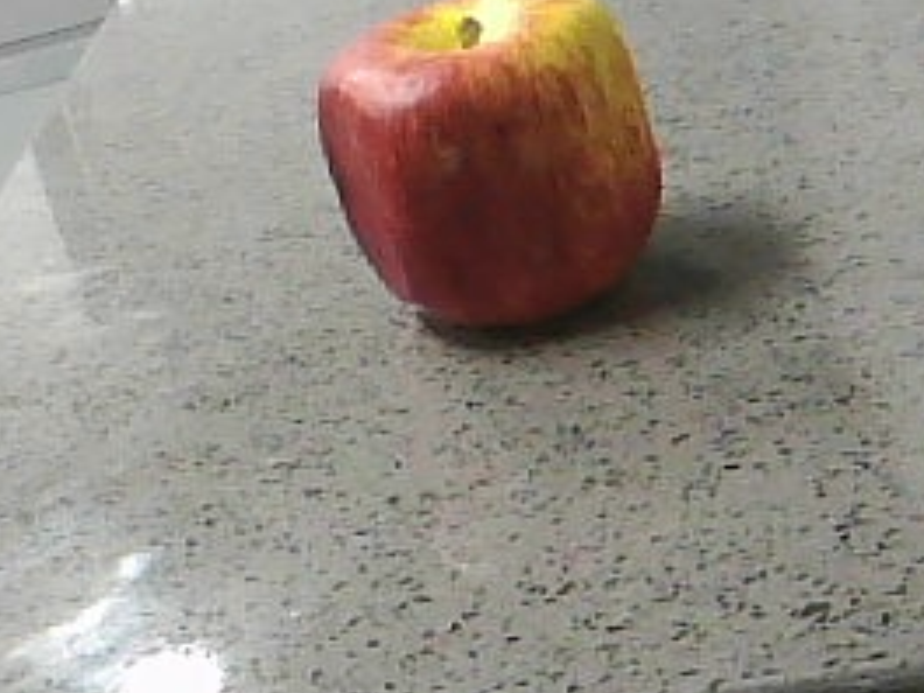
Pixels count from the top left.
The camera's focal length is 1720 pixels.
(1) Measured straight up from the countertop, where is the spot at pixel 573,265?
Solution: 0.6in
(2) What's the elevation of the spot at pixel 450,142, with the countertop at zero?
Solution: 1.9in
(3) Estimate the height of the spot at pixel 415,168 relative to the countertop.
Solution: 1.7in
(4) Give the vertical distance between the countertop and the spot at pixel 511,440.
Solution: 0.0in
